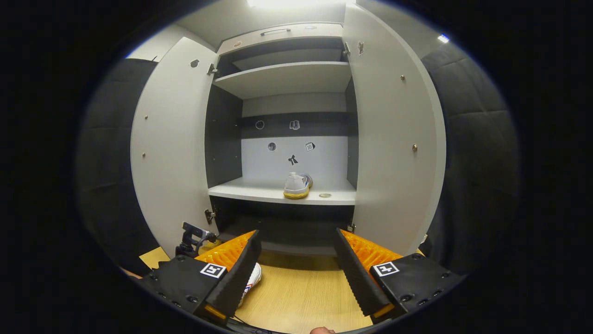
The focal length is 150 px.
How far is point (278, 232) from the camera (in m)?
0.528
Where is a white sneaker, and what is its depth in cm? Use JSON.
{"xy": [299, 182], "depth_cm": 37.9}
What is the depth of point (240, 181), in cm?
58.5
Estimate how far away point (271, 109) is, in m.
0.601
